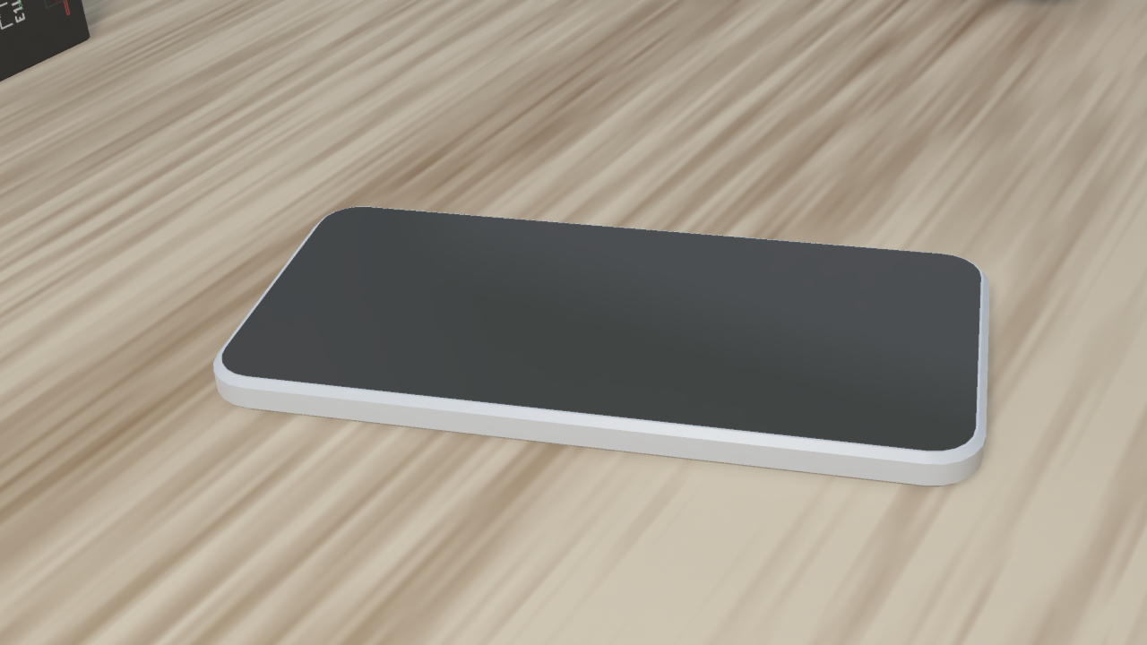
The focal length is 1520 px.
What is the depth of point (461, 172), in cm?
39.7
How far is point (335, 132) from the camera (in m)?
0.420
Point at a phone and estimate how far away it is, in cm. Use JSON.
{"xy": [628, 342], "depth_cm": 31.2}
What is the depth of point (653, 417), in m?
0.290
